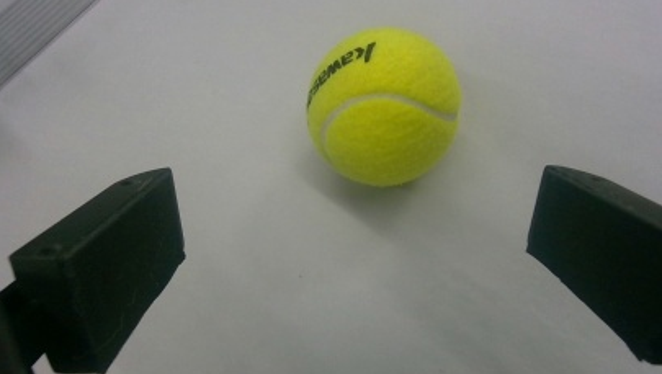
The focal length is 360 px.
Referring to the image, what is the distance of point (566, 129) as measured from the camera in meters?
0.17

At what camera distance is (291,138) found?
203mm

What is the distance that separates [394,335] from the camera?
0.15 meters

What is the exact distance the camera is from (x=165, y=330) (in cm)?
17.4

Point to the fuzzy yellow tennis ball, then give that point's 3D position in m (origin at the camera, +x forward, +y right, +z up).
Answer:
(383, 106), at (0.126, 0.019, 0.028)

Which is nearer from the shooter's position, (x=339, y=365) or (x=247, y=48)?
(x=339, y=365)

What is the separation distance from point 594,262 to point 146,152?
23.3cm

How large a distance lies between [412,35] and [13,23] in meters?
0.39

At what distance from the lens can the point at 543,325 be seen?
0.452ft

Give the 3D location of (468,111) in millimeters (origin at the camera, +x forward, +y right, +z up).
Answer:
(183, 71, 39)

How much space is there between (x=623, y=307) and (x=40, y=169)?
1.034ft

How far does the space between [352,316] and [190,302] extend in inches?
3.24

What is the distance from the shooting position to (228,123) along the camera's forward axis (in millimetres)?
219

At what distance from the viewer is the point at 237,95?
0.743 feet

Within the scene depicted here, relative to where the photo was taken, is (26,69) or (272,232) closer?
(272,232)

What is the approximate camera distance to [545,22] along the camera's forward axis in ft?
0.63

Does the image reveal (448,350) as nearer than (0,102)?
Yes

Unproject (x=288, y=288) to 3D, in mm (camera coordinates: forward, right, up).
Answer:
(168, -20, -48)
